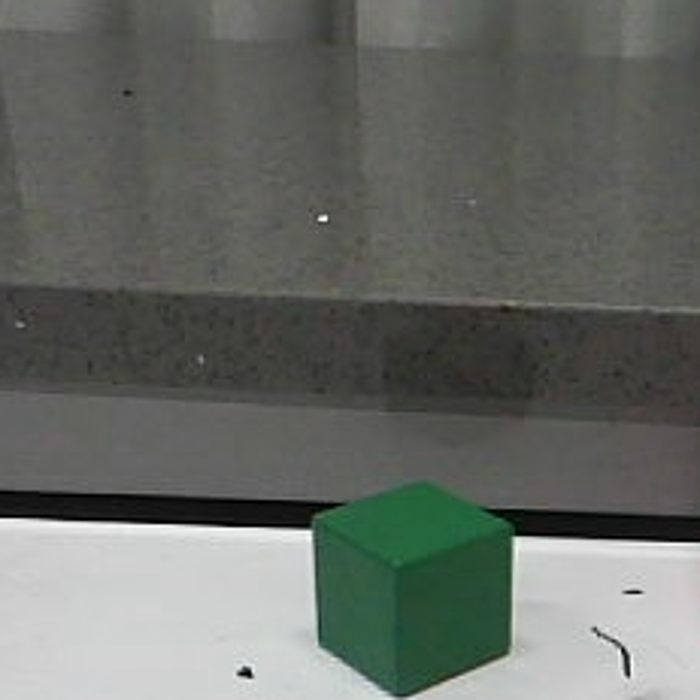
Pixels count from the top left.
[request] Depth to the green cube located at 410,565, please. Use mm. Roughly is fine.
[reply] 460 mm
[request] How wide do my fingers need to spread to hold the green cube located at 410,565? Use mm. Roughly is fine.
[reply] 64 mm
